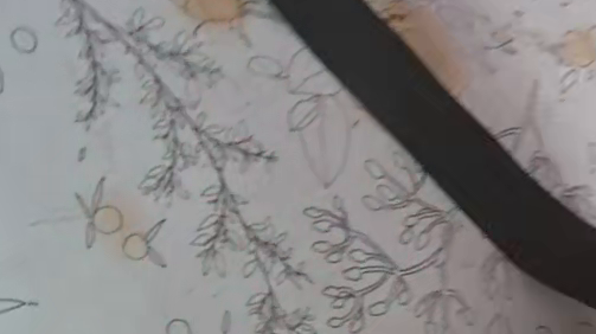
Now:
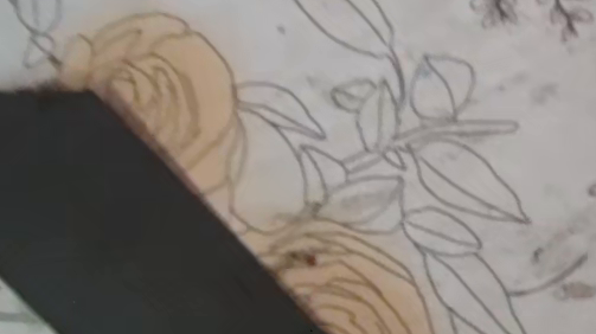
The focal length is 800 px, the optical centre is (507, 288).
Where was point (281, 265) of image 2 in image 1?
[388, 18]
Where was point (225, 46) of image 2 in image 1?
out of view
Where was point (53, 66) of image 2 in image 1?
out of view
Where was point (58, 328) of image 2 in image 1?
[289, 25]
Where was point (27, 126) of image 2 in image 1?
out of view
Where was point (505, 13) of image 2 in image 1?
out of view
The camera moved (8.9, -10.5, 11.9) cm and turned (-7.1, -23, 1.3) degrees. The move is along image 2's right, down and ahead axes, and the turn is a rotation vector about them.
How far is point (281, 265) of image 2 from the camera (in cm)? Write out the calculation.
Same point in image 1: (388, 18)
Lens distortion: small, but non-square pixels can throw off triangulation
Depth ≈ 10.9 cm
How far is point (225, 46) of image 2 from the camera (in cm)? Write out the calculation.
Same point in image 1: out of view, so can't triangulate
Depth ≈ 11.3 cm
